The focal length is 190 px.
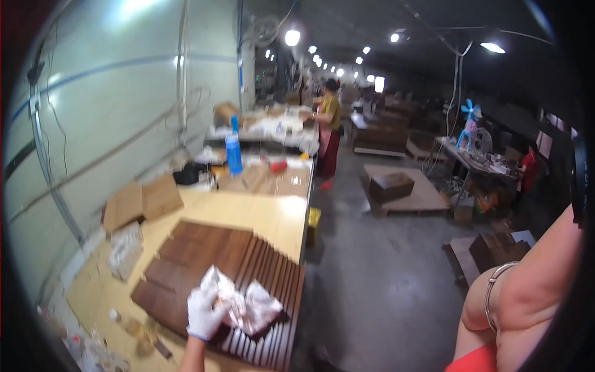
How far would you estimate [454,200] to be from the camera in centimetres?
198.1

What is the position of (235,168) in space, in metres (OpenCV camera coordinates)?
(-0.432, -0.090, 1.313)

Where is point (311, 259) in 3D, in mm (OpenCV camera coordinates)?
(143, 724, 1649)

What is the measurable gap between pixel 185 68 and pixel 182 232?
5.444 feet

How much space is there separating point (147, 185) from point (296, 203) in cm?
102.5

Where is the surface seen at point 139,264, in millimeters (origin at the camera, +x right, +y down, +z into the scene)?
(-685, 366, 563)

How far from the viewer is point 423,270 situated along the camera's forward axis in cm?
136.6

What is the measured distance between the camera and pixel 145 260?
613mm

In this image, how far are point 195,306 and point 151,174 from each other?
1216 millimetres

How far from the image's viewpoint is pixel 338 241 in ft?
6.07

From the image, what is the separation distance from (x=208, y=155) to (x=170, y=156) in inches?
17.79

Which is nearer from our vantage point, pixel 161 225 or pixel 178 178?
pixel 161 225

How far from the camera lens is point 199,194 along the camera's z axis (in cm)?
108.4

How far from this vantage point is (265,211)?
960 mm

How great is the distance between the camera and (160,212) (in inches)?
34.61

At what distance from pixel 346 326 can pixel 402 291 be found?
1.860ft

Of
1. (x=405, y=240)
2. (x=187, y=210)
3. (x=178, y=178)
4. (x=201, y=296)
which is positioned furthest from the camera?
(x=405, y=240)

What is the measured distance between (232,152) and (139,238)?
0.83 m

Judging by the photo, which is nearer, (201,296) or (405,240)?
(201,296)

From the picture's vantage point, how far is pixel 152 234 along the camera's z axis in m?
0.76

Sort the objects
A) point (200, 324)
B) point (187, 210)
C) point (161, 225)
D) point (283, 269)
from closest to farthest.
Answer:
1. point (200, 324)
2. point (283, 269)
3. point (161, 225)
4. point (187, 210)

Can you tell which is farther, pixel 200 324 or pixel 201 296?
pixel 201 296

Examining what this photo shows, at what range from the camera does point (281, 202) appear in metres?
1.04
